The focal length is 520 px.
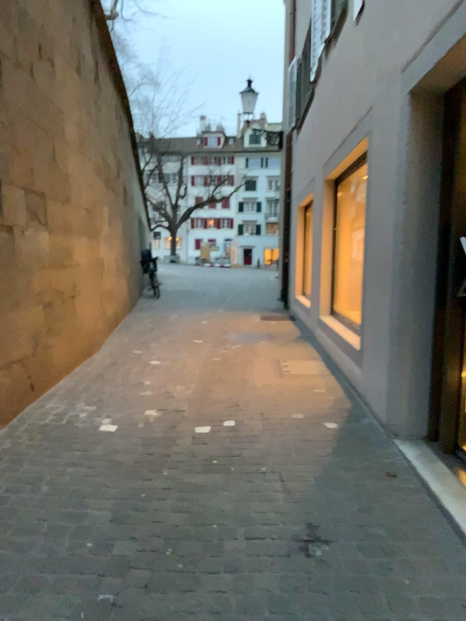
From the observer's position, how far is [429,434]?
3068 millimetres

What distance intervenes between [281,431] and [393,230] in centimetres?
147

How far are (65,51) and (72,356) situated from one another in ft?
9.55

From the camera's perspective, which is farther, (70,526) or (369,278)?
(369,278)

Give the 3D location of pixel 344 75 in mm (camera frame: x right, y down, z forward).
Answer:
(1011, -2051, 4652)

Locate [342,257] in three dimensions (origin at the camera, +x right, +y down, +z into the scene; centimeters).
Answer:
(92, -39, 433)

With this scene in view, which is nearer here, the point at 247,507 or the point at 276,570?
the point at 276,570

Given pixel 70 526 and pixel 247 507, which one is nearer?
pixel 70 526

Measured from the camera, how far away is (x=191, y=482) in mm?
2699

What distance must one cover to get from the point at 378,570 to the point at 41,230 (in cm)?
342

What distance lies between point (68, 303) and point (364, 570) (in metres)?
3.62

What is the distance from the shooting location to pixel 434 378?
9.96 ft

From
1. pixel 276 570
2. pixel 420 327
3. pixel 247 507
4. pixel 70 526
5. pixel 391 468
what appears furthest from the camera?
pixel 420 327

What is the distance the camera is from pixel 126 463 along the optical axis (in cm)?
292

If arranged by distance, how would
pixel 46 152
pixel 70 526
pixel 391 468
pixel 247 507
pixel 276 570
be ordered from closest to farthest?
pixel 276 570, pixel 70 526, pixel 247 507, pixel 391 468, pixel 46 152

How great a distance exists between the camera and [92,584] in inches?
75.0

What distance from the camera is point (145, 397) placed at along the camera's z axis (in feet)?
13.6

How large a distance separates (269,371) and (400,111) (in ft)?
8.74

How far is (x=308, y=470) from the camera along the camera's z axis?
281cm

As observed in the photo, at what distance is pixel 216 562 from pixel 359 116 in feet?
10.8

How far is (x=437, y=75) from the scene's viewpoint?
108 inches

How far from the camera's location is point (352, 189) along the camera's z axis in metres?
4.11

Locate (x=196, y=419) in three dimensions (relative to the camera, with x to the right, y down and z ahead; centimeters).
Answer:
(-25, 82, 366)
